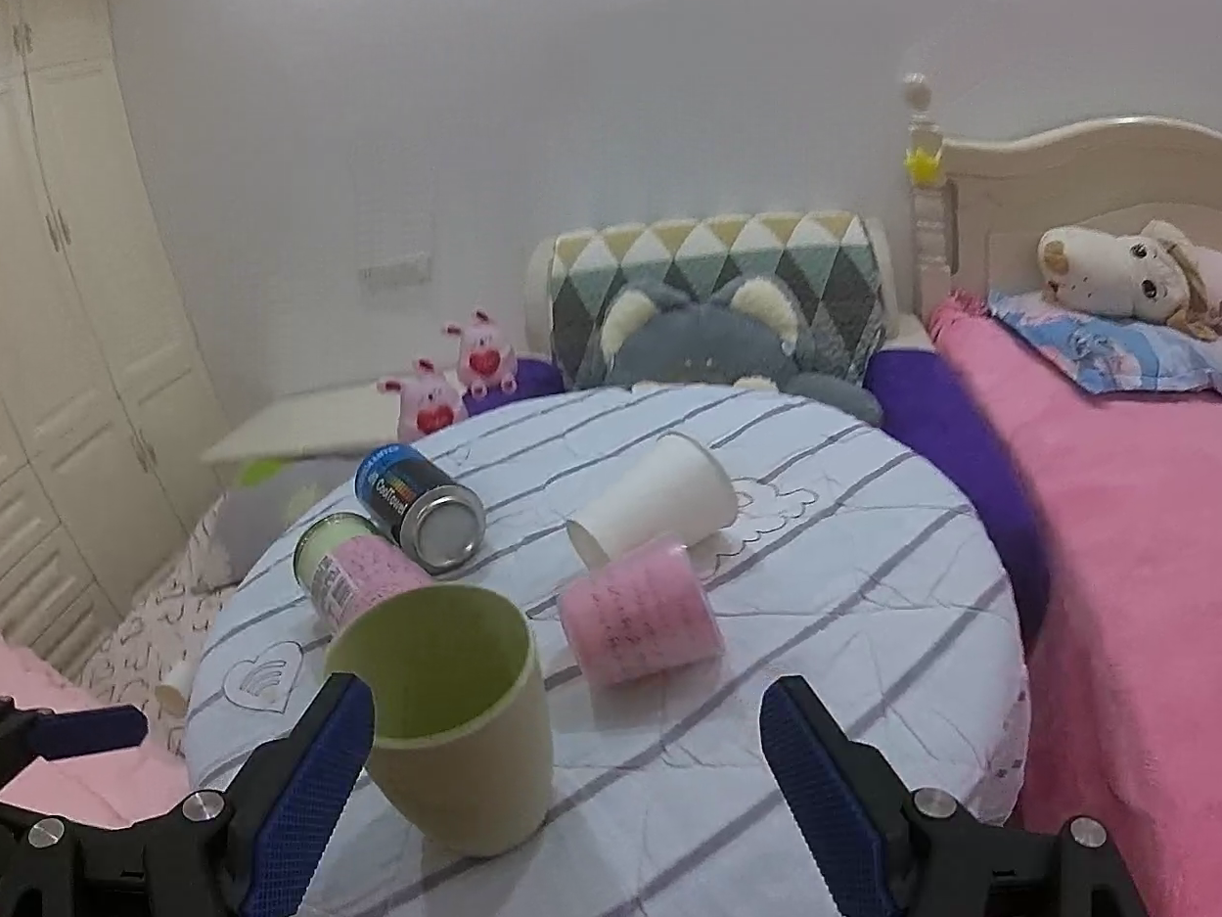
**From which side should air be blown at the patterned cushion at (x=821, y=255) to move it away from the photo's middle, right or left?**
left

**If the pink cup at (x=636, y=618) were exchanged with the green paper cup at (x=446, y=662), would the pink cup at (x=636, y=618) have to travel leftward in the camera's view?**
yes

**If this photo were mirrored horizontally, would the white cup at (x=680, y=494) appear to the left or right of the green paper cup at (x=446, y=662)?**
left

